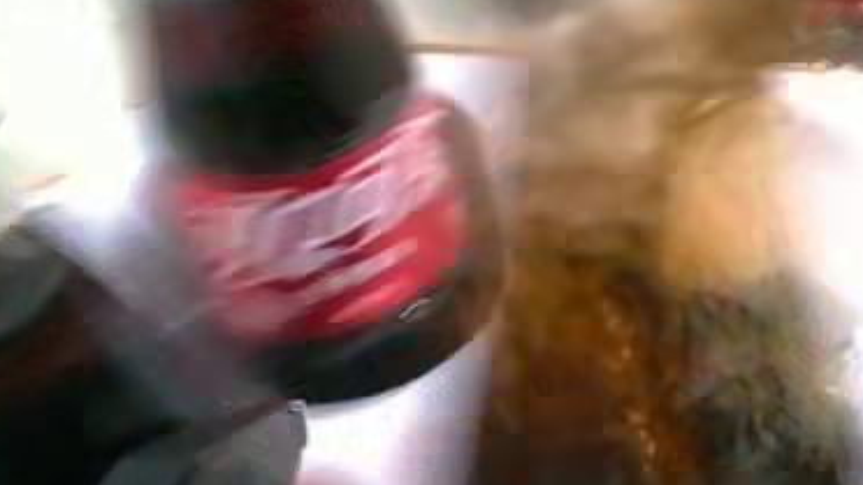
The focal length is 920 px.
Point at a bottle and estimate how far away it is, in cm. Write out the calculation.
Location: (325, 203)
Edges: (166, 150), (398, 37)
Size in the image = √((398 - 166)² + (150 - 37)²) = 258 px
Real size ≈ 4.6 cm
Distance = focal length × real size / size in the image = 920 × 4.6 / 258 = 16.4 cm
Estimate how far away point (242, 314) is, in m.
0.176
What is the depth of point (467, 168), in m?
0.181
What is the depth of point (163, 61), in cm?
15.5
